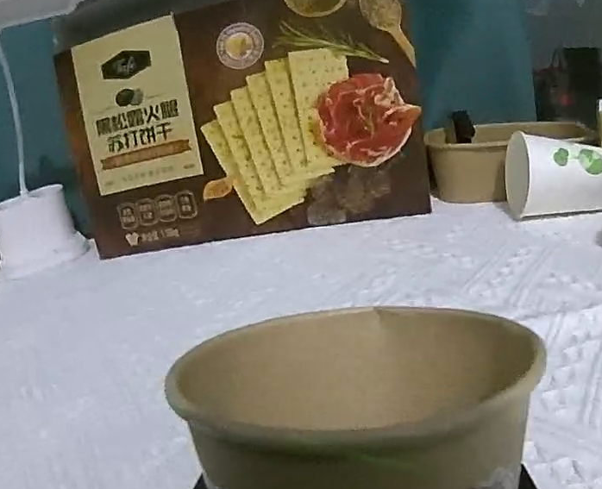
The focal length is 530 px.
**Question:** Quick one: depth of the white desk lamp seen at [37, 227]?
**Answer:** The camera is 539 mm from the white desk lamp seen at [37, 227].

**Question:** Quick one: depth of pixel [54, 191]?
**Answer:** The camera is 558 mm from pixel [54, 191].

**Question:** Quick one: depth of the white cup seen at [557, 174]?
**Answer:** The camera is 369 mm from the white cup seen at [557, 174].

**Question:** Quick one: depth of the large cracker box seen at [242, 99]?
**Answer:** The camera is 444 mm from the large cracker box seen at [242, 99].

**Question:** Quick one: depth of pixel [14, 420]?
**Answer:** The camera is 254 mm from pixel [14, 420].

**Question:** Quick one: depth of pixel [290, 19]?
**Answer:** The camera is 418 mm from pixel [290, 19].

